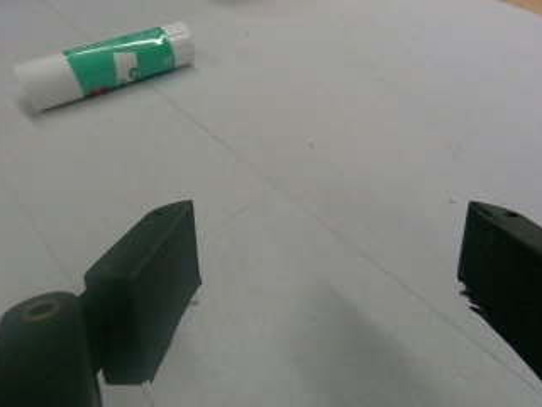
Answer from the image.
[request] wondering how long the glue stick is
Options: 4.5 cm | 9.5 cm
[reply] 9.5 cm
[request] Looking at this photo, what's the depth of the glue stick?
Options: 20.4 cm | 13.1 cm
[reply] 20.4 cm
